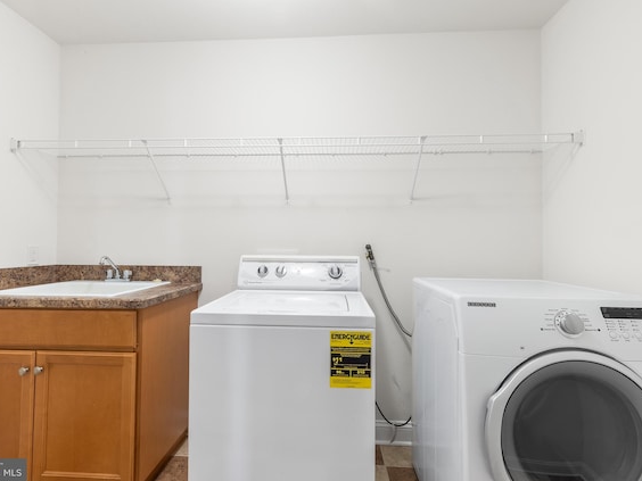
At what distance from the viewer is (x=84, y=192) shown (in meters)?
2.04

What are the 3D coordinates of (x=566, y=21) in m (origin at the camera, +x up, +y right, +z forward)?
(1.18, 1.31, 1.76)

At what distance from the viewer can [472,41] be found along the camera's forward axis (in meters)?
1.98

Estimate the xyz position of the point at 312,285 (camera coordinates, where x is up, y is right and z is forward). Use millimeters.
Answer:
(-249, -48, 1749)

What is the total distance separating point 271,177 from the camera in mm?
2003

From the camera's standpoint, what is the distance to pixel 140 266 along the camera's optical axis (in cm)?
199

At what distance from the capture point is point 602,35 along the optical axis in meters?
1.52

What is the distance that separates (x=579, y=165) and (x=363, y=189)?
1.10m

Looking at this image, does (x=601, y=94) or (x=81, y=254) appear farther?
(x=81, y=254)

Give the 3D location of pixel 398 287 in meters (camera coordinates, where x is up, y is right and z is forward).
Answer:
(-0.28, 0.47, 1.95)

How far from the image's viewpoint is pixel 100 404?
134cm

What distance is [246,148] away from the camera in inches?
77.9

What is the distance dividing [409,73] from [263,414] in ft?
6.55

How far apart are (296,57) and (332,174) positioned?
78cm

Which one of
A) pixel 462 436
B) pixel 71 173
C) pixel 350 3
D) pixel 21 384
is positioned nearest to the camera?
pixel 462 436

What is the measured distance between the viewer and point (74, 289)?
6.11ft

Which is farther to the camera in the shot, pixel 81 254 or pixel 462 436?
pixel 81 254

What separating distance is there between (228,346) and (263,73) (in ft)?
5.55

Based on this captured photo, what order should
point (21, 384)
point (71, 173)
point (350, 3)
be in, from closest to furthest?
point (21, 384), point (350, 3), point (71, 173)

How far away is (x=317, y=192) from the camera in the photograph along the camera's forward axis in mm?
1991

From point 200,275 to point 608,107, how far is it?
226cm

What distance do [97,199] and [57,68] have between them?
899 millimetres

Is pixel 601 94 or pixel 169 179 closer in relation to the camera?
pixel 601 94
